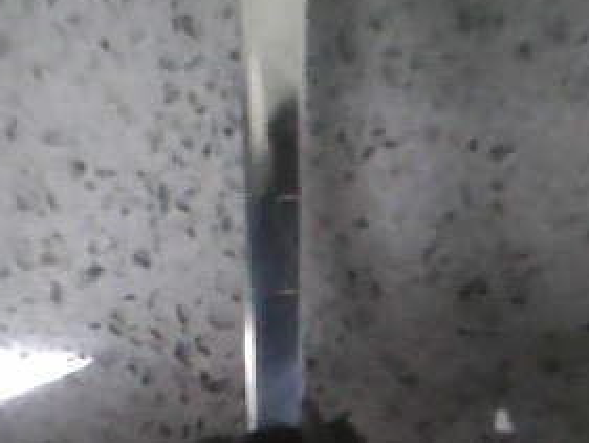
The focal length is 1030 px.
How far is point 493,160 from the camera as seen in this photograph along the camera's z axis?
0.452ft

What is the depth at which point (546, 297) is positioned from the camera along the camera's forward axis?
0.139m

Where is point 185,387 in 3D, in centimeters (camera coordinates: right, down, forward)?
(-1.5, 2.2, 13.8)

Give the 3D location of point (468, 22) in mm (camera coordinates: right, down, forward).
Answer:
(23, -26, 137)

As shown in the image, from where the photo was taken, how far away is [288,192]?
121 mm

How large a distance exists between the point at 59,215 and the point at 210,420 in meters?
0.034

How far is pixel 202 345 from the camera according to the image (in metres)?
0.138

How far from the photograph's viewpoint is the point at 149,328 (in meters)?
0.137

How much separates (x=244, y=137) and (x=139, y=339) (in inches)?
1.20

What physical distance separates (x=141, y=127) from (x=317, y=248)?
28 millimetres

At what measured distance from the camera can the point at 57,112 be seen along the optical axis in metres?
0.135

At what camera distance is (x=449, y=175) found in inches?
5.42

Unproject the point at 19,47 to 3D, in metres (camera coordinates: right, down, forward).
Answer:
(-0.036, -0.023, 0.134)

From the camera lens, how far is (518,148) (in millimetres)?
138

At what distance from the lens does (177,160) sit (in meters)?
0.136

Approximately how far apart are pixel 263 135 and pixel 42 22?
33 mm

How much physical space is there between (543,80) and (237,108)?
4.0cm
